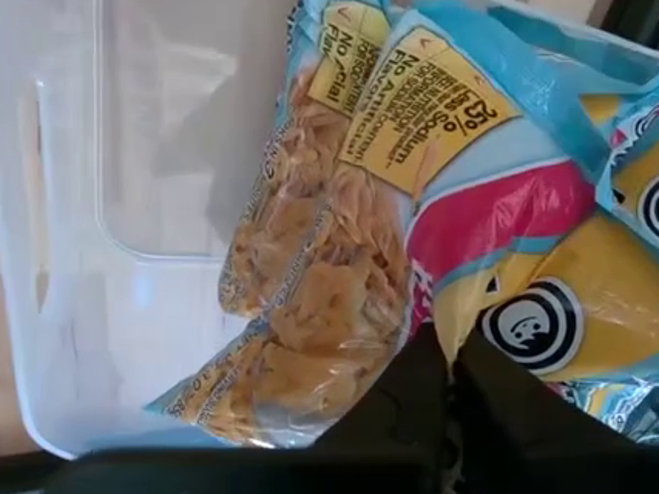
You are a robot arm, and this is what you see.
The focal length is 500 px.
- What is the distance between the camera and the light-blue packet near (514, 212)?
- 9.8cm
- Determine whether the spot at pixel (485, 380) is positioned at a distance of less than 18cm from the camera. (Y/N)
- Y
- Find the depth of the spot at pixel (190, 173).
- 18.1cm
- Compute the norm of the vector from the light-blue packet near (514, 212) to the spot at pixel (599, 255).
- 2.2cm
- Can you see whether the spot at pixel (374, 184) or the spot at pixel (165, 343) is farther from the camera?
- The spot at pixel (165, 343)
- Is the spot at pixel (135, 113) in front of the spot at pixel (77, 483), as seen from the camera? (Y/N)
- N
